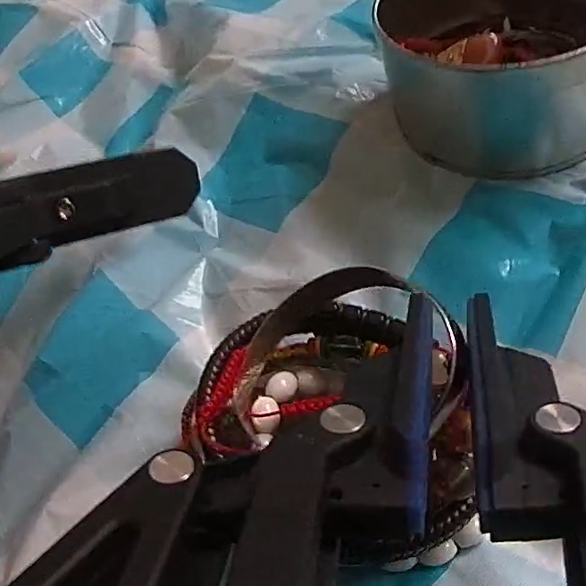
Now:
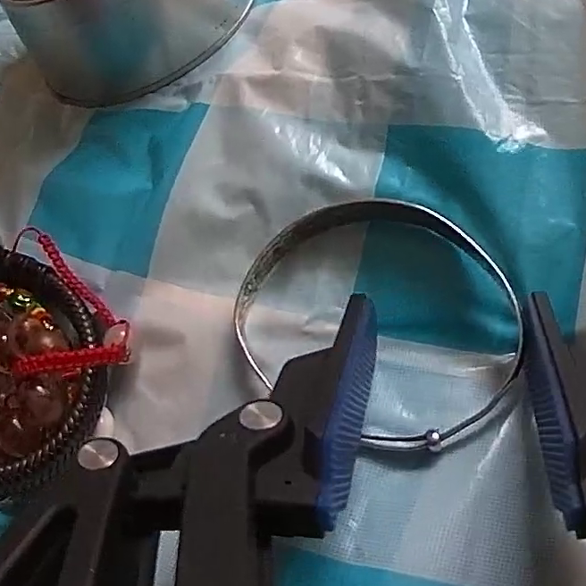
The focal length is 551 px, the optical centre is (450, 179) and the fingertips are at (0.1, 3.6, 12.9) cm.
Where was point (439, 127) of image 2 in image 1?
out of view
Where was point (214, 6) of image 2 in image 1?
out of view
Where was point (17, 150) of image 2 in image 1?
[383, 201]
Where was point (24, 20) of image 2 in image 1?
[411, 76]
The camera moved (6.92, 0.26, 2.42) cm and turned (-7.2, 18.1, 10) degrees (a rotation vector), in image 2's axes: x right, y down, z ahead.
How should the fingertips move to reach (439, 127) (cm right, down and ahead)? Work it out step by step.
Match in image 1: out of view, so can't triangulate
Depth by eye ~ 13.8 cm
Right of the camera = (x - centre x) * depth / focal length = (439 - 450) * 13.8 / 551 = -0.3 cm
Down from the camera = (y - centre y) * depth / focal length = (127 - 179) * 13.8 / 551 = -1.3 cm
From the fingertips = (right, down, depth) - fingertips = (-0.3, -1.3, 13.8) - (0.1, 3.6, 12.9) = (-0.4, -4.9, 0.9) cm
Between the fingers? no
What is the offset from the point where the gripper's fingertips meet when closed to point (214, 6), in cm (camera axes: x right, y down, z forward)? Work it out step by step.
Match in image 1: out of view, so can't triangulate
Depth by eye ~ 16.7 cm
Right of the camera ~ -7.9 cm
Down from the camera ~ -5.8 cm
From the fingertips = (right, down, depth) - fingertips = (-7.9, -5.8, 16.7) - (0.1, 3.6, 12.9) = (-8.0, -9.4, 3.8) cm
Between the fingers? no
